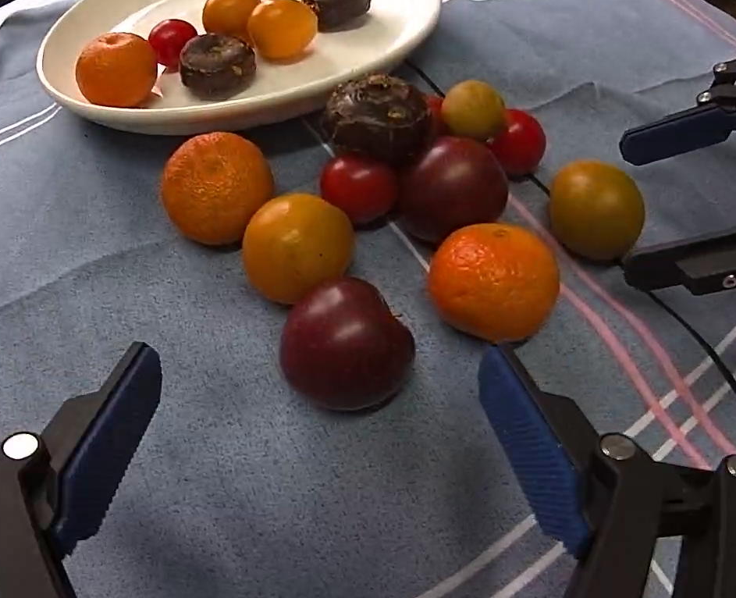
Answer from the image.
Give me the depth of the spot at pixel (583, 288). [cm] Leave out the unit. 17.2
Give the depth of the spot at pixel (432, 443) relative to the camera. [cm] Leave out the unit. 14.1
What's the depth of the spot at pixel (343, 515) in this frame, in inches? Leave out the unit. 5.1
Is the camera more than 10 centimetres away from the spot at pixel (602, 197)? yes
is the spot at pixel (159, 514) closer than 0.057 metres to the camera no
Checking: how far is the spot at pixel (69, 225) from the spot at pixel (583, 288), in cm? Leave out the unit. 21.8
